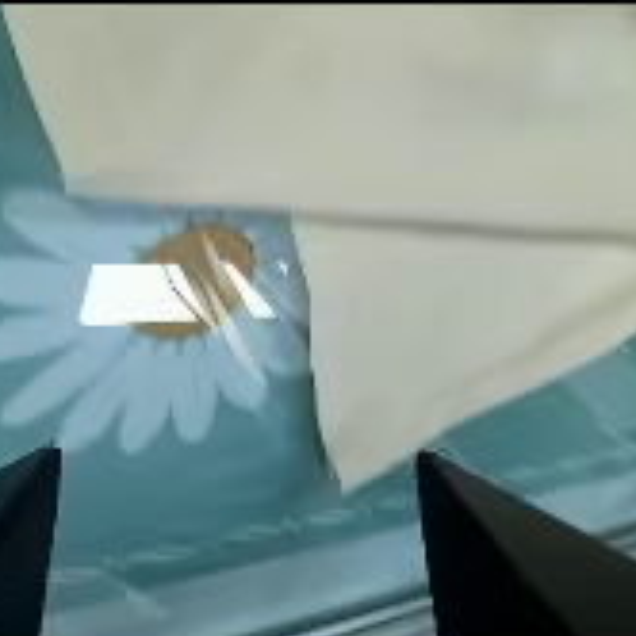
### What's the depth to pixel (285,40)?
About 22.3 centimeters

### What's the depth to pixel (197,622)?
About 35.6 centimeters

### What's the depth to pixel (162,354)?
About 26.2 centimeters

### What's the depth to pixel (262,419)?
About 30.3 centimeters

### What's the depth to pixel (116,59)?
About 20.3 centimeters

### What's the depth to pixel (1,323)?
About 22.6 centimeters

